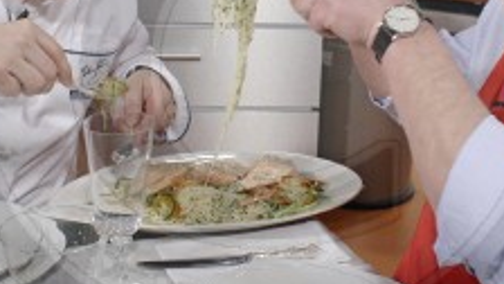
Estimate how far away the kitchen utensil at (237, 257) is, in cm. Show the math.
Edges: (138, 265), (318, 248)
Actual size: about 19.0 cm
Apparent size = sqrt((318 - 138)^2 + (265 - 248)^2) = 181 px
Focal length: about 940 px
Distance from the camera = focal length * actual size / apparent size = 940 * 19.0 / 181 = 98.7 cm
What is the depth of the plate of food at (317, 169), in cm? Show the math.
Edges: (54, 194), (360, 192)
Actual size: about 31.5 cm
Apparent size = sqrt((360 - 54)^2 + (194 - 192)^2) = 306 px
Distance from the camera = focal length * actual size / apparent size = 940 * 31.5 / 306 = 96.8 cm
